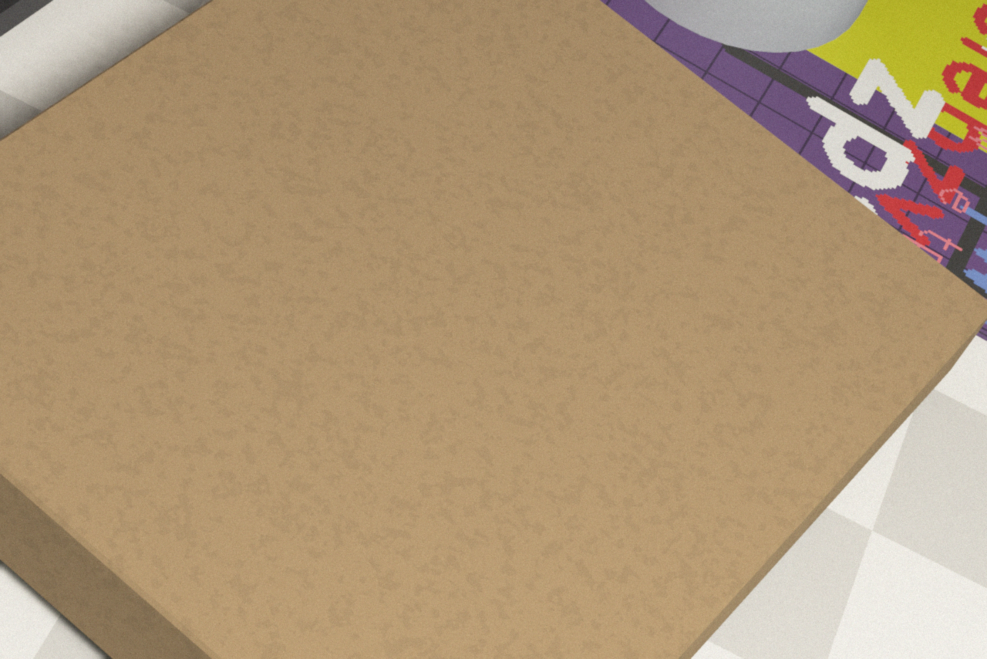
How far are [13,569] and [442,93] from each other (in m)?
0.14

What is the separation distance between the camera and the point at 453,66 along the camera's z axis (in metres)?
0.52

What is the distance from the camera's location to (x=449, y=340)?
18.80 inches

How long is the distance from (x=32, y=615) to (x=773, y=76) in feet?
0.74

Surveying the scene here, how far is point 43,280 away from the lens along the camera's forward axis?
458 mm

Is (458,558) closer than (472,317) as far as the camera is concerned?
Yes

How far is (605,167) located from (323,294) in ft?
0.24

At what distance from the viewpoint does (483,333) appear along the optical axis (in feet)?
1.58

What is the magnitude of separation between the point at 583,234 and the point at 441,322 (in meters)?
0.04

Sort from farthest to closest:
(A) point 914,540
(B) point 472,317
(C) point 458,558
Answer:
(A) point 914,540, (B) point 472,317, (C) point 458,558

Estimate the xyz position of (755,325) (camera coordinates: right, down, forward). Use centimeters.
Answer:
(5.1, -0.1, 50.3)

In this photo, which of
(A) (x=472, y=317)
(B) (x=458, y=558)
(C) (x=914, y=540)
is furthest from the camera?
(C) (x=914, y=540)

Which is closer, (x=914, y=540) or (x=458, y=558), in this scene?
(x=458, y=558)

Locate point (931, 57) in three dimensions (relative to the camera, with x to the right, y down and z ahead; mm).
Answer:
(103, -64, 605)

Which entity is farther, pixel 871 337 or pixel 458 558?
pixel 871 337

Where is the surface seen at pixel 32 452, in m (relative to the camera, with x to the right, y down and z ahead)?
(-0.078, 0.021, 0.436)

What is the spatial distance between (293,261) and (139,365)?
0.132 feet

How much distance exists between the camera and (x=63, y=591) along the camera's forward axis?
440 millimetres

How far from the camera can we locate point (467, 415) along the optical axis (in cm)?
46.8

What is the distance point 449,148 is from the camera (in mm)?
507

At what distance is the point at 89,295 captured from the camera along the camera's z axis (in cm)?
45.9

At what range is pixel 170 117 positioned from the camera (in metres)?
0.49

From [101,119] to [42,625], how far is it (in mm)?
99
